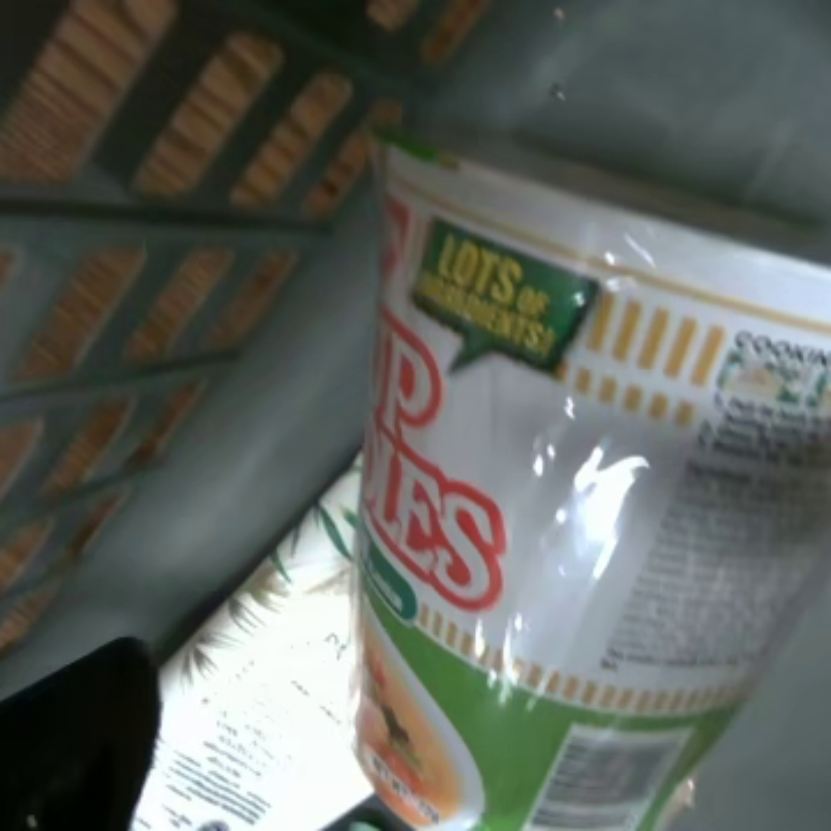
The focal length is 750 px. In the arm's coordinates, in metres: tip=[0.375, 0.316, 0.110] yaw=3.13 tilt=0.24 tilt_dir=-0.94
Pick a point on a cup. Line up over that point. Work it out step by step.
Cup: pixel (652, 465)
Going straight down, the gripper lands at: (514, 657)
Gap right in the picture ≈ 0.016 m
Gap up in the picture ≈ 0.030 m
Picture right, in the arm's axes = (cos(yaw), sin(yaw)) = (cos(3.13), sin(3.13)) = (-1.000, 0.012)
Picture up, in the arm's axes = (-sin(yaw), cos(yaw)) = (-0.012, -1.000)
Move = gap right × picture right + gap up × picture up = 0.016 × (-1.000, 0.012) + 0.030 × (-0.012, -1.000) = (-0.016, -0.030) m
Goal = tip + move = (0.375, 0.316) + (-0.016, -0.030) = (0.359, 0.286) m
Distance to move = √((-0.016)² + (-0.030)²) = 0.034 m
Lined up before moving (within 0.02 m)? 0.034 ≥ 0.02, so no
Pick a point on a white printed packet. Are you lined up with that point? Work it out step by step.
White printed packet: pixel (261, 695)
Going straight down, the gripper lands at: (514, 657)
Gap right in the picture ≈ -0.070 m
Gap up in the picture ≈ -0.055 m
Picture right, in the arm's axes = (cos(yaw), sin(yaw)) = (cos(3.13), sin(3.13)) = (-1.000, 0.012)
Picture up, in the arm's axes = (-sin(yaw), cos(yaw)) = (-0.012, -1.000)
Move = gap right × picture right + gap up × picture up = -0.070 × (-1.000, 0.012) + (-0.055) × (-0.012, -1.000) = (0.071, 0.054) m
Goal = tip + move = (0.375, 0.316) + (0.071, 0.054) = (0.446, 0.370) m
Distance to move = √(0.071² + 0.054²) = 0.089 m
Lined up (within 0.02 m)? 0.089 ≥ 0.02, so no
